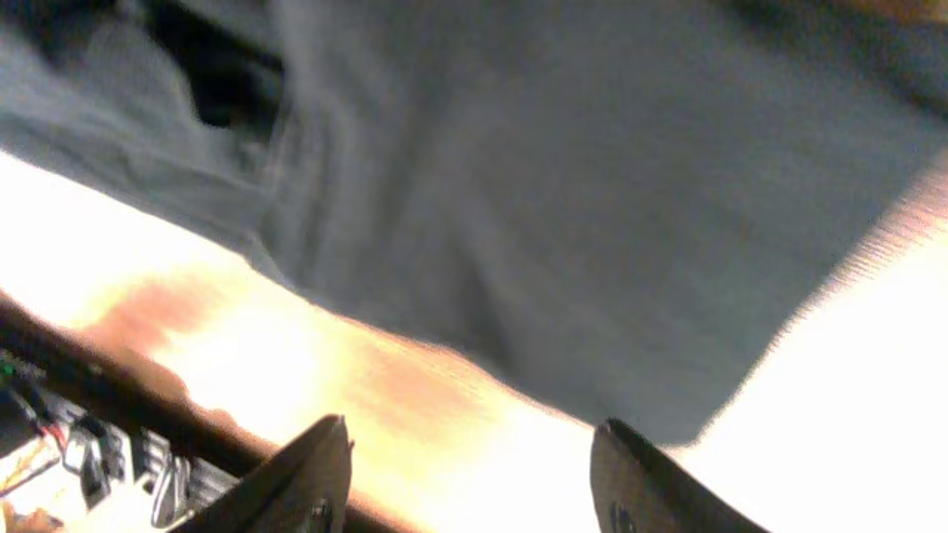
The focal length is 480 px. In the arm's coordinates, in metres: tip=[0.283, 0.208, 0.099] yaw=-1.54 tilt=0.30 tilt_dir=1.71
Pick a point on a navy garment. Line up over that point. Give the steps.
Navy garment: pixel (565, 184)
Going straight down, the gripper lands at: (547, 251)
Gap right in the image ≈ 0.004 m
Gap up in the image ≈ 0.025 m
Image right, in the arm's axes = (cos(yaw), sin(yaw)) = (cos(-1.54), sin(-1.54)) = (0.031, -1.000)
Image up, in the arm's axes = (-sin(yaw), cos(yaw)) = (1.000, 0.031)
Move = gap right * image right + gap up * image up = 0.004 * (0.031, -1.000) + 0.025 * (1.000, 0.031) = (0.025, -0.003) m
Target = tip + move = (0.283, 0.208) + (0.025, -0.003) = (0.308, 0.205) m
Length of the move = sqrt(0.025^2 + (-0.003)^2) = 0.025 m
Lined up before the move (within 0.02 m)? 0.025 >= 0.02, so no
